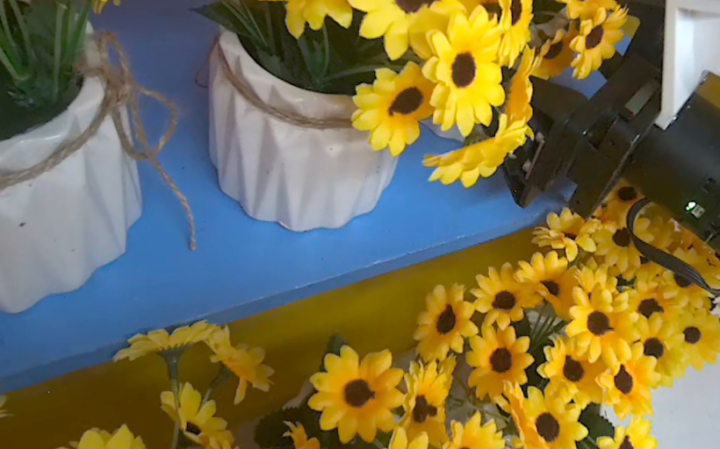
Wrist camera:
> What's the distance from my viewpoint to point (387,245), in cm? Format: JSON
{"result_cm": 30.1}
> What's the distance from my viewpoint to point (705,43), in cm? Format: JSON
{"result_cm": 23.5}
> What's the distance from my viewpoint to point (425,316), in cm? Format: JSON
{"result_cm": 30.3}
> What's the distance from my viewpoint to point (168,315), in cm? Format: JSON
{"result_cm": 26.6}
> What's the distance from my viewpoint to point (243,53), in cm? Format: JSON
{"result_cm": 24.2}
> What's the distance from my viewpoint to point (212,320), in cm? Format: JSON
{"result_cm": 27.3}
